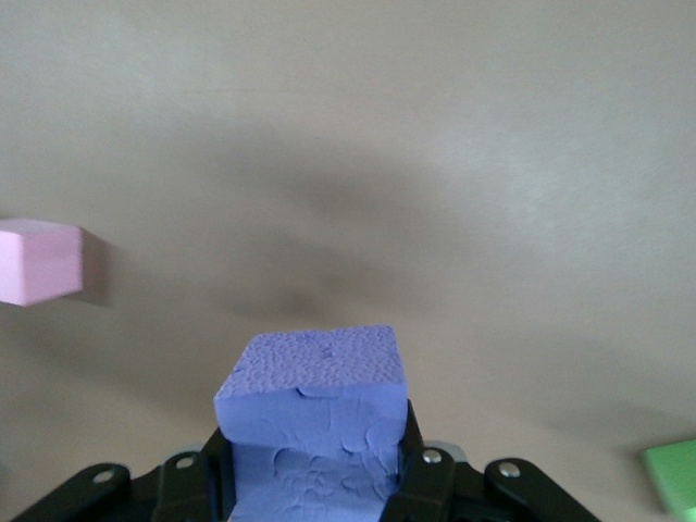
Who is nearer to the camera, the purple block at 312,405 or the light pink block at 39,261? the purple block
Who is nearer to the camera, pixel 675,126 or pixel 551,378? pixel 675,126
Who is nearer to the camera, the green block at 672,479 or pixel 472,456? the green block at 672,479
